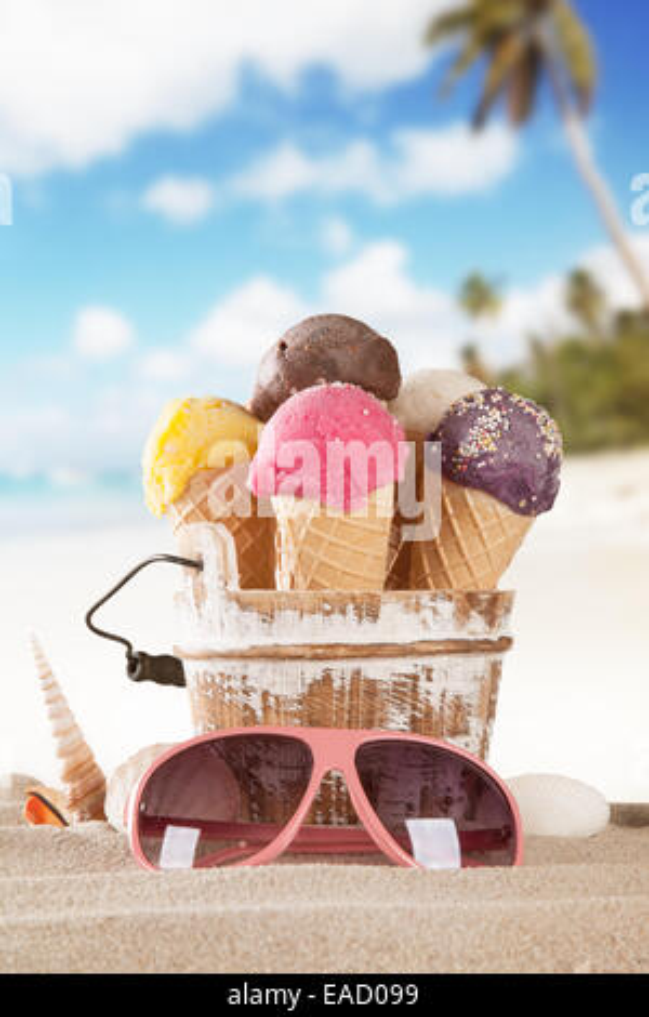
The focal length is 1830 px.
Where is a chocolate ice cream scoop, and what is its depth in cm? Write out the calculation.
Position in the image: (325, 362)
Opposite edges: (258, 375), (394, 349)
Span in the image = √((394 - 258)² + (375 - 349)²) = 138 px
True span ≈ 5.8 cm
Depth = focal length · true span / span in the image = 1830 · 5.8 / 138 = 76.9 cm
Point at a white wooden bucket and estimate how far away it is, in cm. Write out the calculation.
Position in the image: (345, 665)
Opposite edges: (176, 652), (500, 669)
Span in the image = √((500 - 176)² + (669 - 652)²) = 324 px
True span ≈ 12.6 cm
Depth = focal length · true span / span in the image = 1830 · 12.6 / 324 = 71.2 cm
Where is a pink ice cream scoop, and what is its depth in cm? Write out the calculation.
Position in the image: (329, 448)
Opposite edges: (254, 461), (403, 436)
Span in the image = √((403 - 254)² + (461 - 436)²) = 151 px
True span ≈ 5.9 cm
Depth = focal length · true span / span in the image = 1830 · 5.9 / 151 = 71.5 cm
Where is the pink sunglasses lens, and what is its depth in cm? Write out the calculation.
Position in the image: (221, 799)
Opposite edges: (139, 842), (310, 754)
Span in the image = √((310 - 139)² + (842 - 754)²) = 192 px
True span ≈ 7.3 cm
Depth = focal length · true span / span in the image = 1830 · 7.3 / 192 = 69.6 cm
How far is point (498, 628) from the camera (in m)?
0.732
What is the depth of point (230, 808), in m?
0.705
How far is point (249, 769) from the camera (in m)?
0.706
